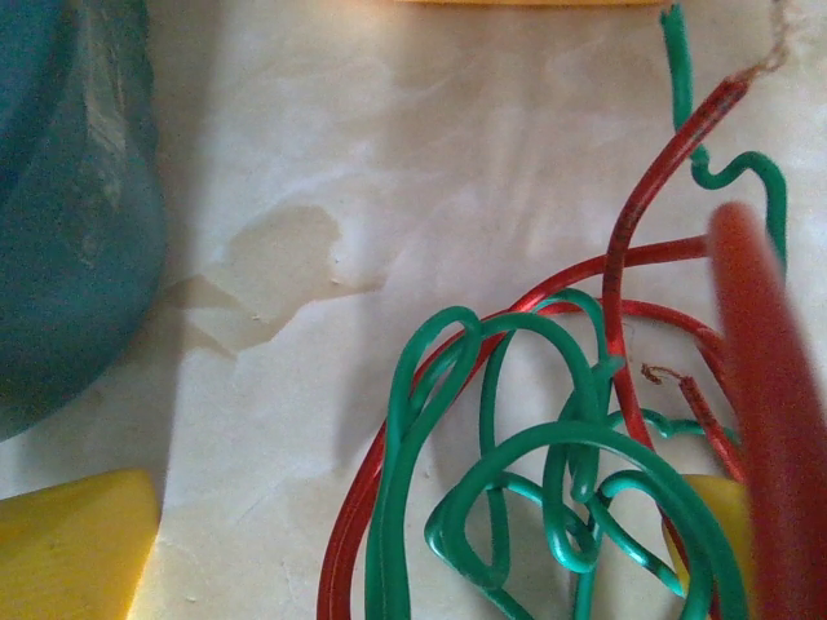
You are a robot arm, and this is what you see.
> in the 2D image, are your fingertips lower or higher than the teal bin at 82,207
lower
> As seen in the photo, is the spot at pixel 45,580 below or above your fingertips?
below
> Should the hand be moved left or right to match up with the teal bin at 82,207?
left
